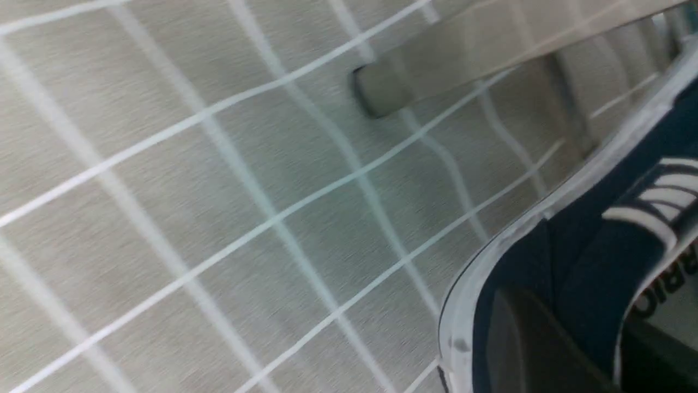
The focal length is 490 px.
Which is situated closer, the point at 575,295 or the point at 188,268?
the point at 575,295

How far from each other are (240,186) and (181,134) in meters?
0.029

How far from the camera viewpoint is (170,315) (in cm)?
18.0

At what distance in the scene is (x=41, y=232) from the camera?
163 millimetres

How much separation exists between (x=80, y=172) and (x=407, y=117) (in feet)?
0.430

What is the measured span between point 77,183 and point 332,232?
0.095 metres

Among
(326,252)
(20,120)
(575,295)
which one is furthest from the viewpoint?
(326,252)

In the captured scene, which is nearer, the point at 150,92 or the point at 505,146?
the point at 150,92

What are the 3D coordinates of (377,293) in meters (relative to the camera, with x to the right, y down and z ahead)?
(0.011, 0.040, 0.216)

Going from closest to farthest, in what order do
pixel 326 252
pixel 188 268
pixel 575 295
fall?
pixel 575 295
pixel 188 268
pixel 326 252

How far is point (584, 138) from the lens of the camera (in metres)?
0.269

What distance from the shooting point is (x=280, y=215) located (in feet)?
0.645

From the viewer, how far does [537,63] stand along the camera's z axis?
0.253 metres

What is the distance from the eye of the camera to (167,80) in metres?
0.176

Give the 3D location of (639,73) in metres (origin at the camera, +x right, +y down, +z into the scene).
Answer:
(0.168, -0.075, 0.288)

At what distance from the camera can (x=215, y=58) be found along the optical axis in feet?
0.607

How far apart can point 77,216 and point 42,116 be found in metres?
0.034

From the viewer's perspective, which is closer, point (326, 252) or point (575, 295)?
point (575, 295)

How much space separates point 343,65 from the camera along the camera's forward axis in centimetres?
20.9

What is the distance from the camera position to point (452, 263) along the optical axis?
23.3cm

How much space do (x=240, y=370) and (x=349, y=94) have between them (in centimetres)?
12.0

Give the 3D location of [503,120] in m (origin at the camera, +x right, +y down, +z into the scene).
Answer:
(0.075, -0.041, 0.244)

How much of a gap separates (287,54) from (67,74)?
78 millimetres
